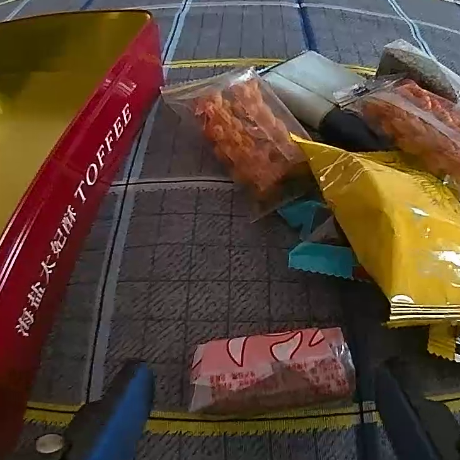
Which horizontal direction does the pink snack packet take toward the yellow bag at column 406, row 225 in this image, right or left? right
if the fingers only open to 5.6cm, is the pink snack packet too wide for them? no
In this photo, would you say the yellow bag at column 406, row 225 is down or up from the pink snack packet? up
